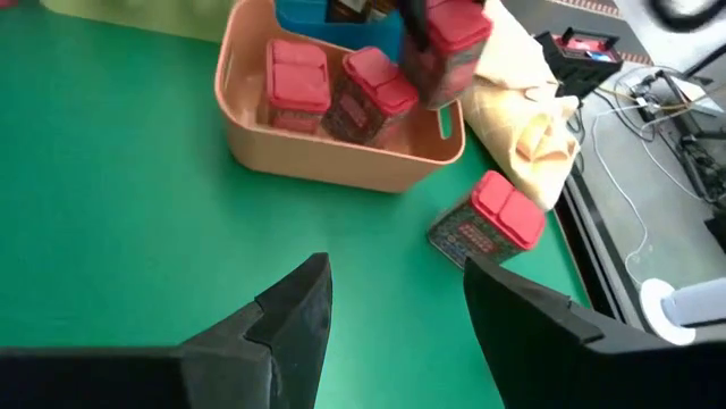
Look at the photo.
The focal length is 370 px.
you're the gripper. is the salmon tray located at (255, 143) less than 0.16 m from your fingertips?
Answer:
no
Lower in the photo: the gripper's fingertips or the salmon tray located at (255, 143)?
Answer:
the gripper's fingertips
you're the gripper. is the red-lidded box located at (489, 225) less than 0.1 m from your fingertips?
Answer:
no
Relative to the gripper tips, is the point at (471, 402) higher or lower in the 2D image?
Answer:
lower
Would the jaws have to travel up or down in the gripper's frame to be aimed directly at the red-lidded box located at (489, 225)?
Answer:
down
